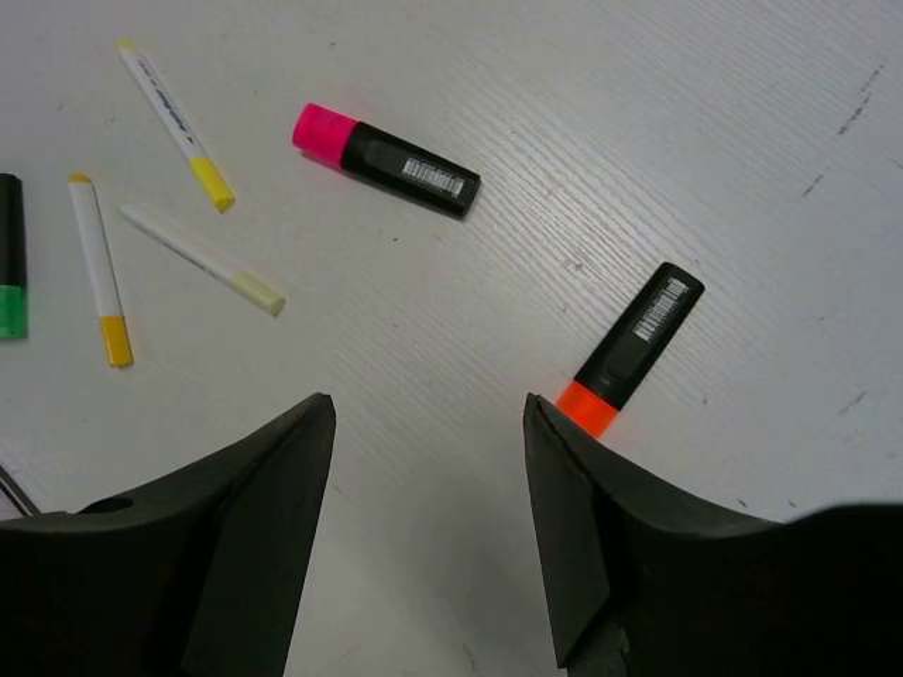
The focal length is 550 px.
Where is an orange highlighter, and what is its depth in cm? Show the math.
Location: (635, 346)
Endpoints: (610, 331), (653, 363)
Size in pixels = sqrt((653 - 610)^2 + (363 - 331)^2) = 54 px
Actual size ≈ 2.5 cm
Depth = focal length * actual size / size in pixels = 550 * 2.5 / 54 = 25.5 cm
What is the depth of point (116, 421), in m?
0.340
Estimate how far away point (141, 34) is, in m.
0.338
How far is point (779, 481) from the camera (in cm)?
26.3
